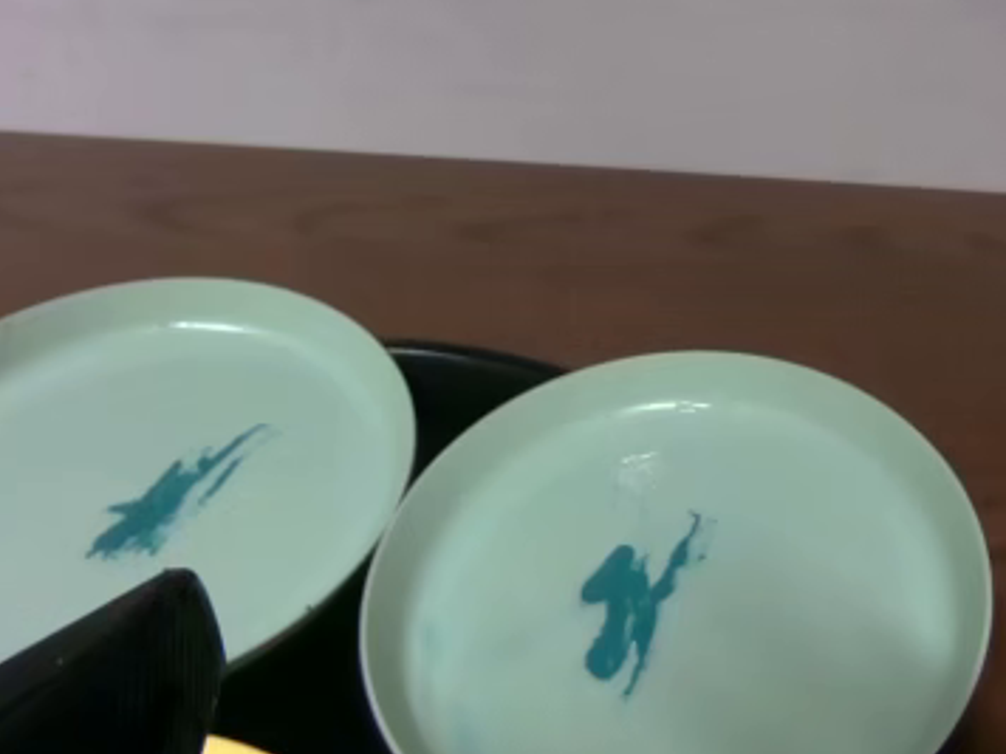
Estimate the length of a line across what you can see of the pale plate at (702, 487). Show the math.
Actual span ≈ 18.0 cm
Edge pixels: (371, 580), (987, 580)
Span in the image = 987 − 371 = 616 px
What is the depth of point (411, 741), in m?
0.240
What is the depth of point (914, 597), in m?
0.264
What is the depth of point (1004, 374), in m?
0.432
